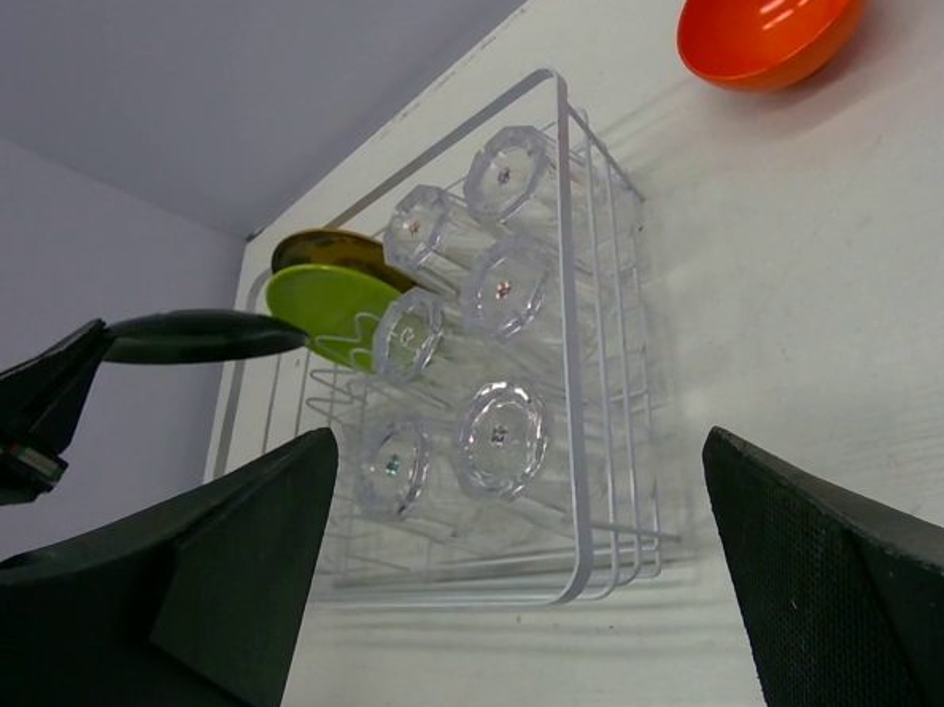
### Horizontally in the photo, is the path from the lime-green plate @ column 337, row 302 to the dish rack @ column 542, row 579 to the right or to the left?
right

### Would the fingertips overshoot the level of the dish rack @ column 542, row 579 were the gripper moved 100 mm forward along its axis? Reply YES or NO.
YES

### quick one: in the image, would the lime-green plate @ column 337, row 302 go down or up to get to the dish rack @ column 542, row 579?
down

